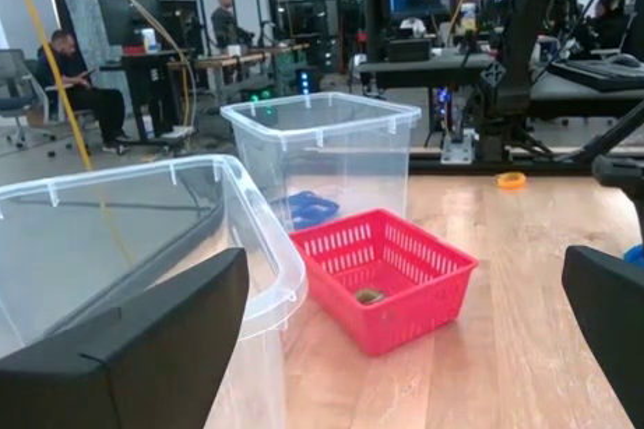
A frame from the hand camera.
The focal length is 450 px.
fingertips → the red basket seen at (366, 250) (millimeters): 355
